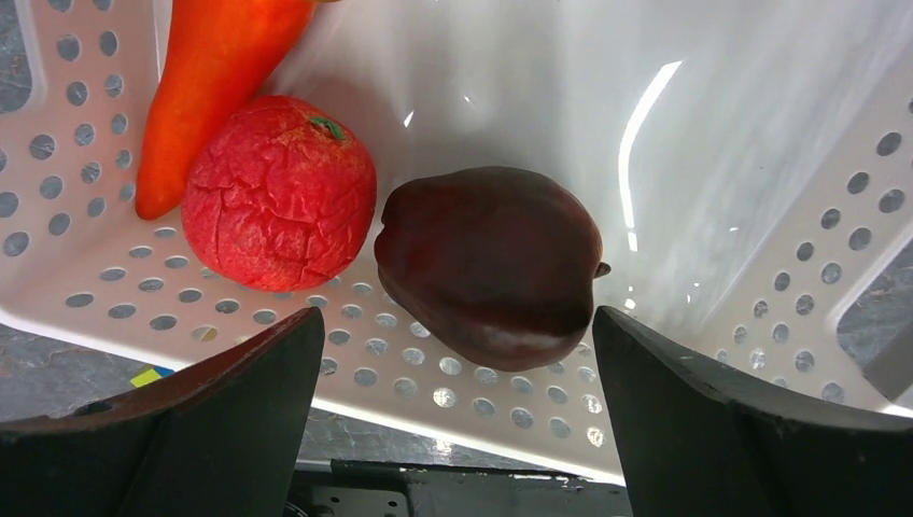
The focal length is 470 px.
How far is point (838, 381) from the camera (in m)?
0.152
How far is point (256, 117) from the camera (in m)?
0.148
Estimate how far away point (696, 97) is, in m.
0.173
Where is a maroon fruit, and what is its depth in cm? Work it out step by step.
Location: (489, 242)
Opposite edges: (384, 224), (593, 299)
Apparent size = sqrt((593 - 384)^2 + (299 - 224)^2) = 222 px
Actual size ≈ 7.5 cm
Distance = focal length * actual size / apparent size = 470 * 7.5 / 222 = 15.9 cm
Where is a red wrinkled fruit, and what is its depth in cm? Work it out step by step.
Location: (280, 198)
Opposite edges: (232, 279), (330, 120)
Apparent size = sqrt((330 - 232)^2 + (279 - 120)^2) = 187 px
Actual size ≈ 6.3 cm
Distance = focal length * actual size / apparent size = 470 * 6.3 / 187 = 15.8 cm
